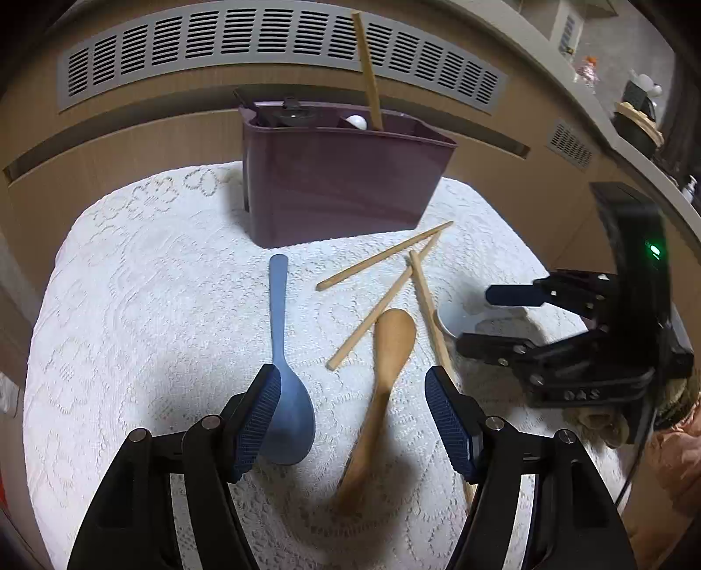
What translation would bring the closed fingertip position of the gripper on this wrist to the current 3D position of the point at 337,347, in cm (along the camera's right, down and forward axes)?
(-0.9, -0.2, 4.2)

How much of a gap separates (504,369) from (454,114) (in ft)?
1.114

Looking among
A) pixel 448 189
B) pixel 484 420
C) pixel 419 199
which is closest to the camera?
pixel 484 420

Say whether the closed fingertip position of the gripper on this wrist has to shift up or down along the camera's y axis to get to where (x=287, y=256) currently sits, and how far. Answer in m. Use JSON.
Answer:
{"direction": "up", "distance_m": 0.068}

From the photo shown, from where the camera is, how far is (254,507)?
0.100 m

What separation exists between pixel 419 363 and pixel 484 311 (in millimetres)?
92

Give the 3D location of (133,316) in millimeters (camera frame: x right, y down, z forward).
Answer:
(-156, 14, 146)

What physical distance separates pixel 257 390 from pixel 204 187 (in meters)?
0.248

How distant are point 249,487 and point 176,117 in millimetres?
333

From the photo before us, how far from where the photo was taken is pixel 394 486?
122 mm

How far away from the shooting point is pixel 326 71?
0.705 ft

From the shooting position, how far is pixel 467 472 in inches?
2.38

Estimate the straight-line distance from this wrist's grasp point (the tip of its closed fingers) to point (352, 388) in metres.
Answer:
0.033

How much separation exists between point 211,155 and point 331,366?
0.268 meters

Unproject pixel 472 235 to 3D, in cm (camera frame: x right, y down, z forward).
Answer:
(15.0, -7.6, 30.1)

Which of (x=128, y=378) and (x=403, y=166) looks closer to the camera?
(x=128, y=378)

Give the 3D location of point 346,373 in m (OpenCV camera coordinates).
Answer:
(-0.003, 0.047, 0.161)

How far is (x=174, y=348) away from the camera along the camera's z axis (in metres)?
0.143

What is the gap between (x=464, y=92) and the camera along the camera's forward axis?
0.890ft

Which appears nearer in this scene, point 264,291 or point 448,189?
point 264,291

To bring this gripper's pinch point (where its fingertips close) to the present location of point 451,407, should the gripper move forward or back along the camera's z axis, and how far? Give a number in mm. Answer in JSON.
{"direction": "back", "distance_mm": 50}

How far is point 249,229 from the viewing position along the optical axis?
0.735 feet

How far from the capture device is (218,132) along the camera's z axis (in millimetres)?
232

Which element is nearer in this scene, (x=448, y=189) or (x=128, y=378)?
(x=128, y=378)

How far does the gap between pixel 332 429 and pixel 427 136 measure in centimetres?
27.1

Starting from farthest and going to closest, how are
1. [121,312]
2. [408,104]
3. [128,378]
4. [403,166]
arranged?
1. [408,104]
2. [403,166]
3. [121,312]
4. [128,378]

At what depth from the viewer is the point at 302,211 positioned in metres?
0.199
